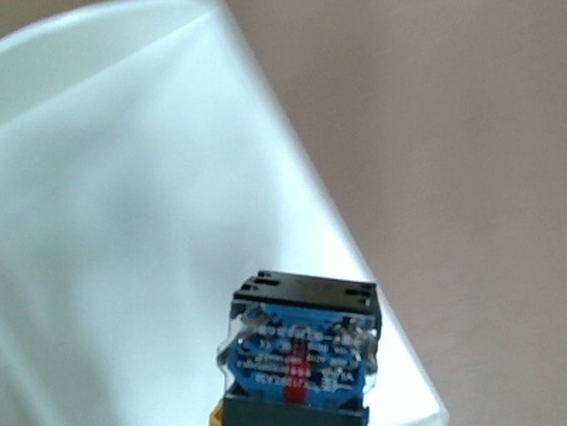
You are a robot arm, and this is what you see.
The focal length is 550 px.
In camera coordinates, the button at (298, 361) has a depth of 12.7 centimeters.
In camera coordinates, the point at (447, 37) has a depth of 37.7 centimeters.
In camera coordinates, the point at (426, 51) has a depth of 37.7 centimeters.
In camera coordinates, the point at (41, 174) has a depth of 31.1 centimeters.
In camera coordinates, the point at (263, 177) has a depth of 30.9 centimeters.
